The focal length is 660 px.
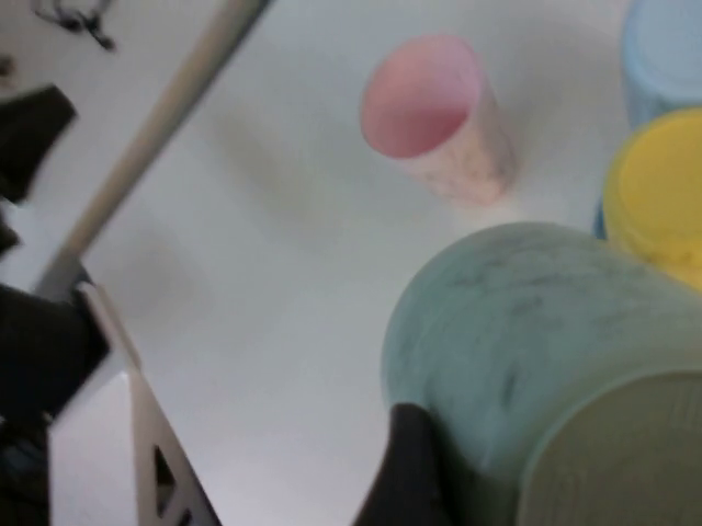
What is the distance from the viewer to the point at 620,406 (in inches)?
3.27

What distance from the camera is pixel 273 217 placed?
52.5 cm

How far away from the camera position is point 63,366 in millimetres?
546

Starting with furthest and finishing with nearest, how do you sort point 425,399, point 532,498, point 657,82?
point 657,82 → point 425,399 → point 532,498

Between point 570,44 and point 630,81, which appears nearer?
point 630,81

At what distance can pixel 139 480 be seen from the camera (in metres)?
0.498

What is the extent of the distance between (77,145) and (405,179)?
1.378 feet

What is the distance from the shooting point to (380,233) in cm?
46.5

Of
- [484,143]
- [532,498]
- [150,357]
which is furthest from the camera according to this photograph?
[150,357]

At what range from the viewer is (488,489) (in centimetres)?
8.8

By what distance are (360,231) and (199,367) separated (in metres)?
0.167

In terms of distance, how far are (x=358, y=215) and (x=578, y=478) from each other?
40.3 centimetres

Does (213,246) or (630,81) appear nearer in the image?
(630,81)

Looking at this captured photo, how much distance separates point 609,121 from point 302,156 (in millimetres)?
232

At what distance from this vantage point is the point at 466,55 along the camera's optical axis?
0.360m

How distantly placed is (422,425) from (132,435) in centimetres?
45.5

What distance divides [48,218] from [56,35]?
266 millimetres

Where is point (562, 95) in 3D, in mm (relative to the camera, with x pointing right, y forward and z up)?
(135, 423, 115)

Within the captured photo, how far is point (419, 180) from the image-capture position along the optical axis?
391 mm

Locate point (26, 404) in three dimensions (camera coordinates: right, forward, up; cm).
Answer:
(-25.8, 53.8, -10.2)

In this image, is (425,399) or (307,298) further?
(307,298)

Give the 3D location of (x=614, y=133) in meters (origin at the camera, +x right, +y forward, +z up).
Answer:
(0.157, 0.396, 0.085)

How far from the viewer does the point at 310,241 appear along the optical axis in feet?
1.628
